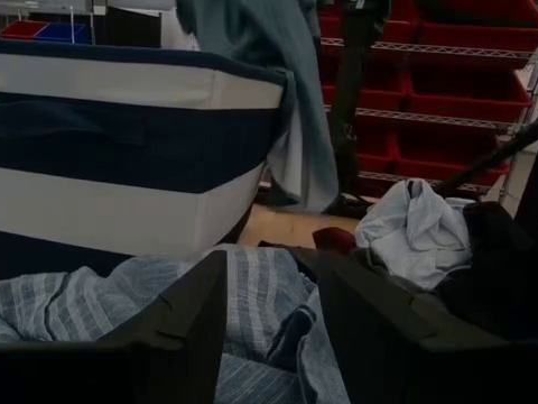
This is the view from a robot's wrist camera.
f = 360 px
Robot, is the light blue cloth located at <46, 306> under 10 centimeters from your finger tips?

No

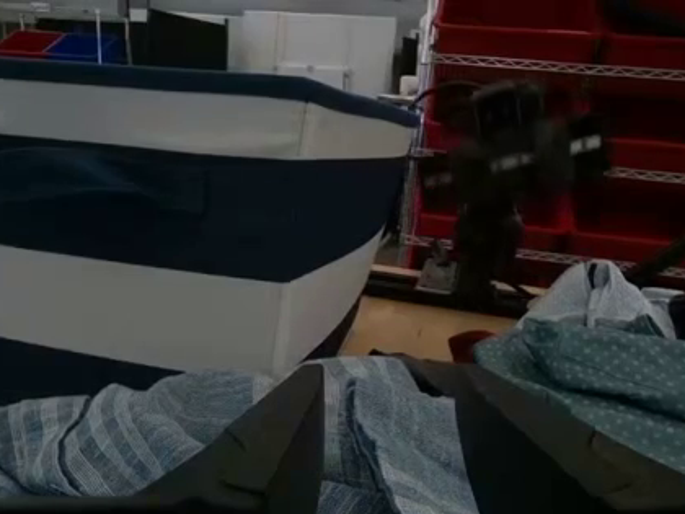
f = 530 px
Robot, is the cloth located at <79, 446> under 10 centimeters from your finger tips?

No

